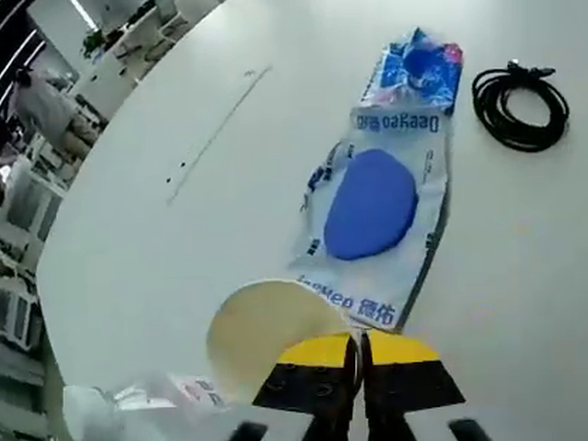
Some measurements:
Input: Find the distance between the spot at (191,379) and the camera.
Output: 16.3 centimeters
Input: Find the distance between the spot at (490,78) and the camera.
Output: 26.1 centimeters
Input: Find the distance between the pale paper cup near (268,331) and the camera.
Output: 12.1 centimeters
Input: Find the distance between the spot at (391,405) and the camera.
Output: 6.2 centimeters
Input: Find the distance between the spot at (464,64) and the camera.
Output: 28.7 centimeters
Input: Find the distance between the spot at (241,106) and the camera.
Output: 43.4 centimeters
